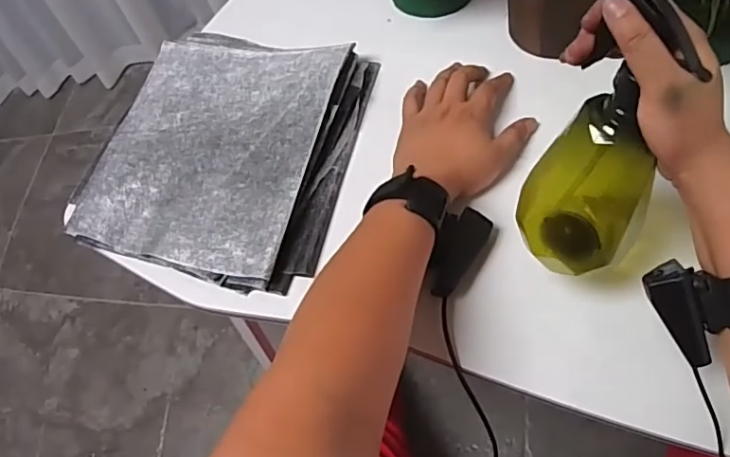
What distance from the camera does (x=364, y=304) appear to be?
343mm

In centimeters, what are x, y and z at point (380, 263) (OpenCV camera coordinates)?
(1.0, 2.2, 36.7)

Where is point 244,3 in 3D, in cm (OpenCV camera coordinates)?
(-16.8, -29.8, 73.1)

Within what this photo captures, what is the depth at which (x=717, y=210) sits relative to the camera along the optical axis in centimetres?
28.3

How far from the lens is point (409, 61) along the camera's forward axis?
598 mm

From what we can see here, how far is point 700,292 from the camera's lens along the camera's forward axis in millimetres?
315

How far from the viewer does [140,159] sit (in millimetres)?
596

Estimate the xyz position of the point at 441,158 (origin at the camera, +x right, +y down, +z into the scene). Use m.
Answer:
(0.062, -0.057, 0.471)

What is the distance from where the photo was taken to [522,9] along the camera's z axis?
0.53 m

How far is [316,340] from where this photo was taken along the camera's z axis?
0.32 m

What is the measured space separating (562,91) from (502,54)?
0.252 ft

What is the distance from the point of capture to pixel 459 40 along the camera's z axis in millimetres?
596

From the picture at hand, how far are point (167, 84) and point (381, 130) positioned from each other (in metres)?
0.27

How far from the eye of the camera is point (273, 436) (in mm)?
272
